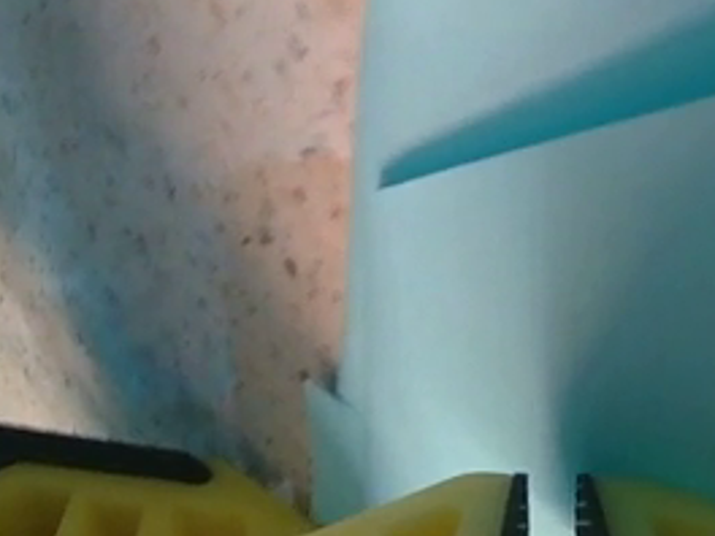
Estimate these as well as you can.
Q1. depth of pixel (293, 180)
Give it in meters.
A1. I'd estimate 0.127 m.

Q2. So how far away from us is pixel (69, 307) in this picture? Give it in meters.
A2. That's 0.207 m.

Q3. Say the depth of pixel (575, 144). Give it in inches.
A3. It's roughly 3.3 in from the lens.

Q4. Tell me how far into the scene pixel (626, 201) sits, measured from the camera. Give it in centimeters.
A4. Depth: 8.0 cm.

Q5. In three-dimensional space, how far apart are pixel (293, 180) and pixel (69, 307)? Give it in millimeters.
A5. Looks like 94 mm.

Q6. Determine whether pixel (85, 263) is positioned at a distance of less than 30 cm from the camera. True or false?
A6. True

